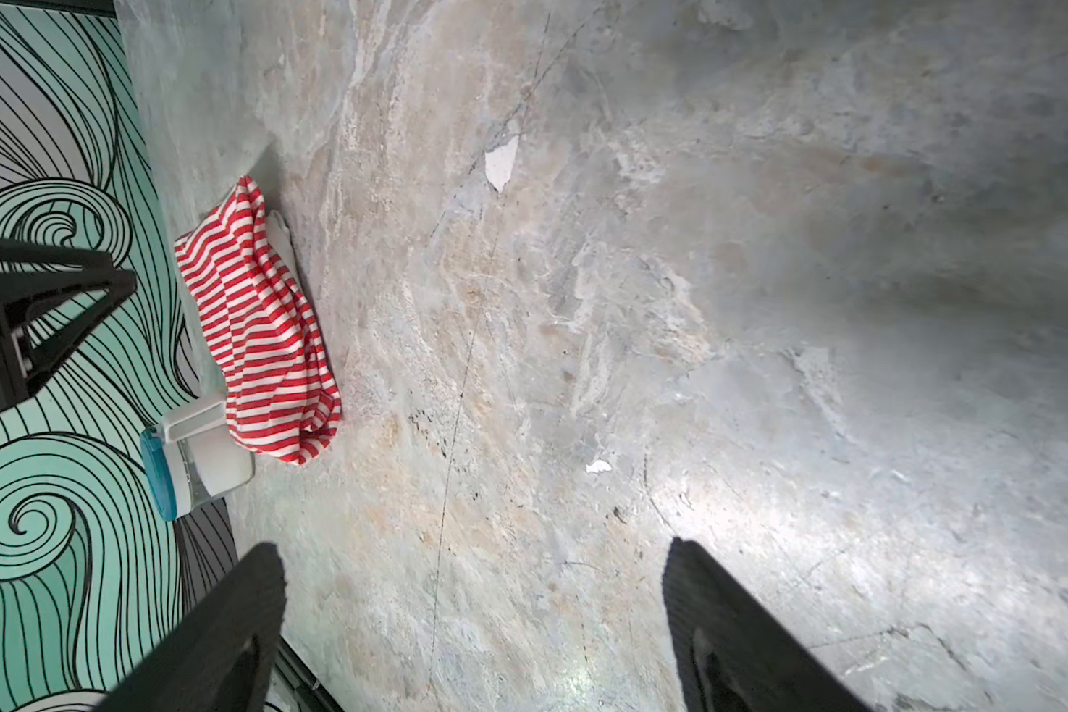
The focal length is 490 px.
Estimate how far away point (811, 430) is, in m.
0.13
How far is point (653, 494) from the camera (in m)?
0.17
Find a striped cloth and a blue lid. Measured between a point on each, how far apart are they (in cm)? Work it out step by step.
Striped cloth: pixel (261, 331), depth: about 34.0 cm
Blue lid: pixel (155, 464), depth: about 43.9 cm
Offset in the image plane: about 18.3 cm
Depth offset = 43.9 - 34.0 = 9.9 cm
Straight-line distance = sqrt(offset in the image plane^2 + depth offset^2) = sqrt(18.3^2 + 9.9^2) = 20.8 cm
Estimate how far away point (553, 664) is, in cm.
22.0
